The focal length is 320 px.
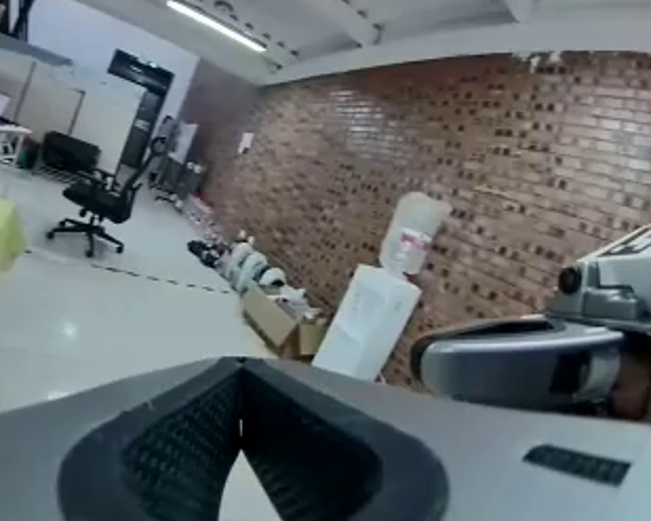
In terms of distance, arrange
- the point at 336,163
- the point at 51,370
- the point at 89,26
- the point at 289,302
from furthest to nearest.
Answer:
1. the point at 89,26
2. the point at 336,163
3. the point at 289,302
4. the point at 51,370

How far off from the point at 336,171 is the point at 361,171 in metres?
0.296

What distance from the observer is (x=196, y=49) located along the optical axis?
3298 millimetres

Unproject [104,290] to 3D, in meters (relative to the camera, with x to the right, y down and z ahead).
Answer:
(-1.415, 0.245, 1.772)

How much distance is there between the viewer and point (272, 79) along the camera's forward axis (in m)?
3.899

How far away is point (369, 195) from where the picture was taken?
2.412 meters

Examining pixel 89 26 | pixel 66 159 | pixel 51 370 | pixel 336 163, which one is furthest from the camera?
pixel 89 26

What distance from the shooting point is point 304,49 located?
350.8 cm

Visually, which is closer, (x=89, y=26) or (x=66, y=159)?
(x=66, y=159)

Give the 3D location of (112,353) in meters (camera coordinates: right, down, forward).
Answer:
(-1.016, 0.506, 1.352)

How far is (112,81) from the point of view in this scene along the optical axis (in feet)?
11.338

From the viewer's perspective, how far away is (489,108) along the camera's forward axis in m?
1.832

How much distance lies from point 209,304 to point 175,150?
4.133 metres

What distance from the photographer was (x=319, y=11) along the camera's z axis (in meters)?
2.284

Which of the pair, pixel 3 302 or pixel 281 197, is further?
pixel 281 197

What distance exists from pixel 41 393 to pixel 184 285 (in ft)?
5.216

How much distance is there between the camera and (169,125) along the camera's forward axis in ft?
15.980

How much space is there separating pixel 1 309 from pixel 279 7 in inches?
138.06

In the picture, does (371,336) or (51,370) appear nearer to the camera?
(51,370)

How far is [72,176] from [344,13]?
3960mm

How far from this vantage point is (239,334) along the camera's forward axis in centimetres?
219.1

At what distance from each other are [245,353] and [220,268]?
132.2 centimetres

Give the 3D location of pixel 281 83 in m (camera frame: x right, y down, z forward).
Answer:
(-0.494, -2.300, 3.742)
